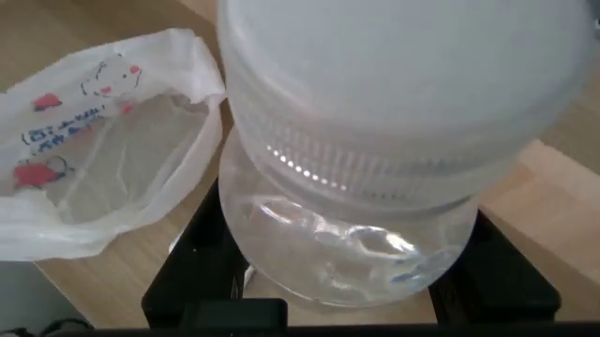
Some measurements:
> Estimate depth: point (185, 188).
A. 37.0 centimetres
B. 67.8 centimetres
A
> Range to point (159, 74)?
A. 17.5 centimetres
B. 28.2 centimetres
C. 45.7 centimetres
C
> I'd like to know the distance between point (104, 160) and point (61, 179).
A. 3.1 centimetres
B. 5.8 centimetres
B
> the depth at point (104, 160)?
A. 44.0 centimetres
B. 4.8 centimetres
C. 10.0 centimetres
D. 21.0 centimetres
A
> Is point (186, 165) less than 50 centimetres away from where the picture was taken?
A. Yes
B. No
A
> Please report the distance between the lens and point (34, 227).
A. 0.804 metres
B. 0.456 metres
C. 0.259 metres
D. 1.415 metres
C
